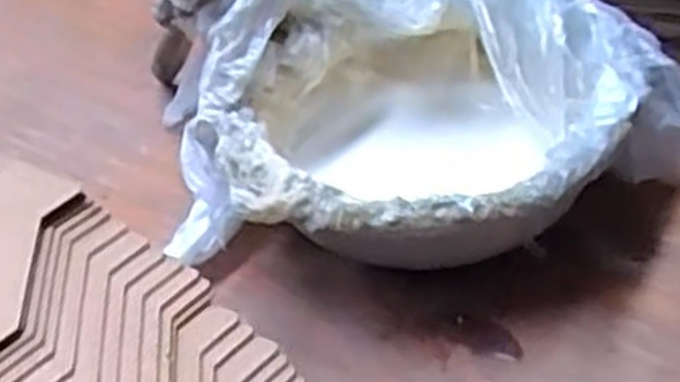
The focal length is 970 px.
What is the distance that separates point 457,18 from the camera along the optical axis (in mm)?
514

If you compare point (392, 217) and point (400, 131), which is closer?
point (392, 217)

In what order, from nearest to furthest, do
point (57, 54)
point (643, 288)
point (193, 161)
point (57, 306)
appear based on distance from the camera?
point (57, 306), point (643, 288), point (193, 161), point (57, 54)

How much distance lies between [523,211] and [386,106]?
168 mm

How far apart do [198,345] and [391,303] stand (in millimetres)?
104

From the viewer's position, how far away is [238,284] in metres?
0.475

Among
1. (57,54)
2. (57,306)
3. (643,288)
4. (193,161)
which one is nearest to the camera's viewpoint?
(57,306)

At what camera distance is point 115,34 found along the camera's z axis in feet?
2.323

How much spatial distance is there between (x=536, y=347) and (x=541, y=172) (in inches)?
3.11

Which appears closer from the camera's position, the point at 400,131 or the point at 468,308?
the point at 468,308

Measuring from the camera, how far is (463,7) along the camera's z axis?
50.1 centimetres

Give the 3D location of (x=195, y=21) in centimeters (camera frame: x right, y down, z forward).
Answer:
(-7.4, -8.6, 50.1)

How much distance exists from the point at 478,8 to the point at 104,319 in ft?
0.773

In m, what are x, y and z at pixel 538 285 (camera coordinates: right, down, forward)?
(0.092, 0.044, 0.448)

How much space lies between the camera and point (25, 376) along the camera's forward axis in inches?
13.99

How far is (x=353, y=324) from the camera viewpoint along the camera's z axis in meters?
0.442

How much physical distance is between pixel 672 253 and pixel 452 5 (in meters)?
0.167

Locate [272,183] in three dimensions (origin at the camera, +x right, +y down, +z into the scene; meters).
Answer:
(-0.029, -0.003, 0.423)

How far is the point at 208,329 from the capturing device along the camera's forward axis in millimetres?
392

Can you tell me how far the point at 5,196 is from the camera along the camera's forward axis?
45.1cm

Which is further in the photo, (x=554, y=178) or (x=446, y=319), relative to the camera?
(x=446, y=319)

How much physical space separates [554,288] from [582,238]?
0.116ft

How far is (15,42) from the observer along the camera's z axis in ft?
2.339
